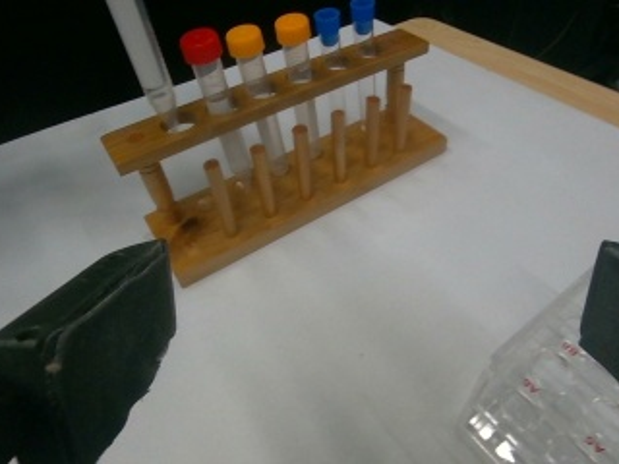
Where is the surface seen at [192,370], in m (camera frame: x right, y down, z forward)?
(-0.066, 0.078, 0.242)

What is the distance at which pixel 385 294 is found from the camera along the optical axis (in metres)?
0.263

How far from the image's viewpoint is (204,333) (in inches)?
10.14

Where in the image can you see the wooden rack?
[244,165]

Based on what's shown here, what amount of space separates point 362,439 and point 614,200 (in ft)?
0.841

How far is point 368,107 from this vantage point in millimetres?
289

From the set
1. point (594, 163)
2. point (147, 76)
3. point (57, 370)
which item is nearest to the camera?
point (57, 370)

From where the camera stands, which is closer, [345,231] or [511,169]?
[345,231]

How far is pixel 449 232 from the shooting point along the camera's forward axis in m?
0.293

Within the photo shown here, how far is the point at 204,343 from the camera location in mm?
253

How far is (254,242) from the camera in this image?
0.292 metres

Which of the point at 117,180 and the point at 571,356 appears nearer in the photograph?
the point at 571,356

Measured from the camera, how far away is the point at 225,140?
28.3 centimetres

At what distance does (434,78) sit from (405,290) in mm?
281

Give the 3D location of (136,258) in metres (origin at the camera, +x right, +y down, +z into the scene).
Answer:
(-0.031, 0.005, 0.078)

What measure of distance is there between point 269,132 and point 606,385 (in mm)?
240

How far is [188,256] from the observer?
28.3 cm

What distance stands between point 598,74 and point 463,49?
1221 mm
